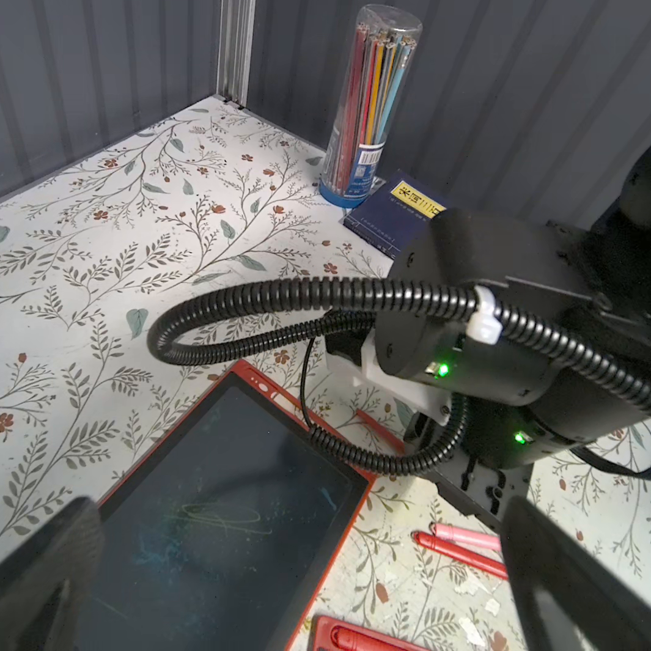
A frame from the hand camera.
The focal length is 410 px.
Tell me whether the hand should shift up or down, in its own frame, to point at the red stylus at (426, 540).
Down
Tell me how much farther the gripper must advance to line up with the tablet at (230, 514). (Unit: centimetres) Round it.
Approximately 12 centimetres
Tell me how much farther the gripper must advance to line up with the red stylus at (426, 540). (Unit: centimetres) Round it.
Approximately 12 centimetres
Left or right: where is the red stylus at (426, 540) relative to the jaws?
Right
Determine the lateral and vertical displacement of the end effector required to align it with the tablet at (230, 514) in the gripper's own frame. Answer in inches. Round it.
Left 2 inches / down 7 inches
